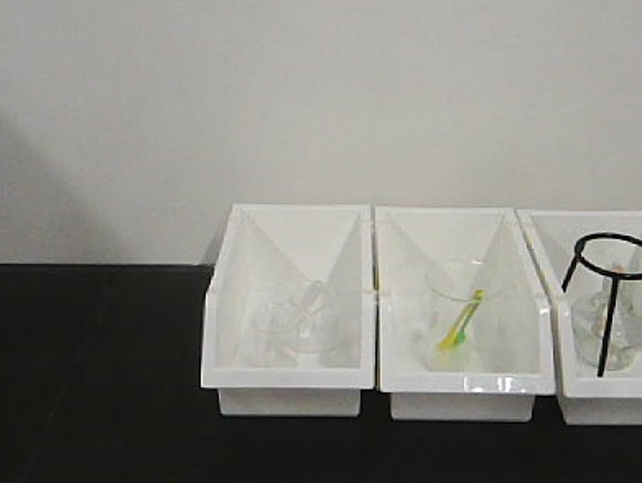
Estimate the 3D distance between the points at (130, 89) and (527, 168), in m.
0.461
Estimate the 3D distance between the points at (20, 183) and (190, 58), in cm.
26.7
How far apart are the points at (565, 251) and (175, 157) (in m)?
0.457
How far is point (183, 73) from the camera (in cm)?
89.9
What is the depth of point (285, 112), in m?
0.922
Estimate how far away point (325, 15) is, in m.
0.876
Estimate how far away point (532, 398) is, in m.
0.724
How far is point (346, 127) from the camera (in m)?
0.929
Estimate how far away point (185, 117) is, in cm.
92.2
